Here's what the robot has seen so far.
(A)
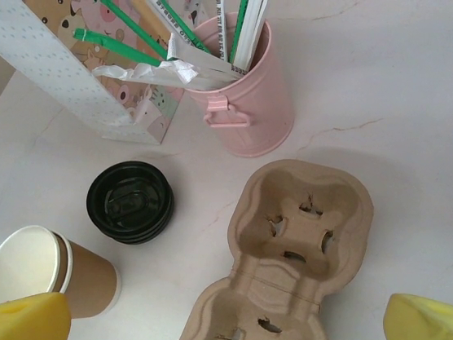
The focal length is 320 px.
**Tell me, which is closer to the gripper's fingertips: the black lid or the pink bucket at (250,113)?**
pink bucket

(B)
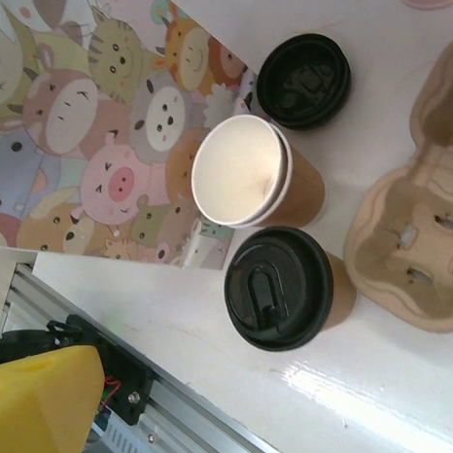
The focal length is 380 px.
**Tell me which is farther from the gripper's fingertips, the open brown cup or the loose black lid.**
loose black lid

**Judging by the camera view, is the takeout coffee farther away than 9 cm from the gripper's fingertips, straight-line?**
Yes.

